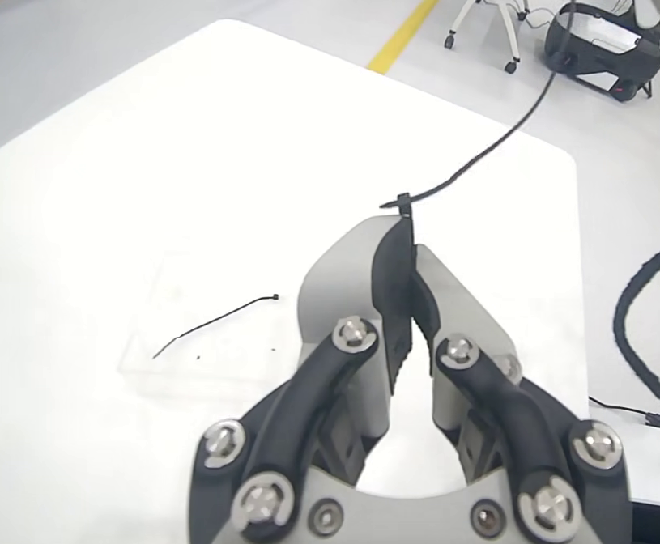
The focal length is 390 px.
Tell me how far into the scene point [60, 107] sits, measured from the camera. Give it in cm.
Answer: 145 cm
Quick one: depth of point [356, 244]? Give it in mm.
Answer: 94 mm
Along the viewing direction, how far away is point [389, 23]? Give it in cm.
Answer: 218 cm
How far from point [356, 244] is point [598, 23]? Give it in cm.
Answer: 270 cm
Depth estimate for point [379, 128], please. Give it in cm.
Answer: 51 cm
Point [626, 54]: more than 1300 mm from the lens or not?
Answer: yep
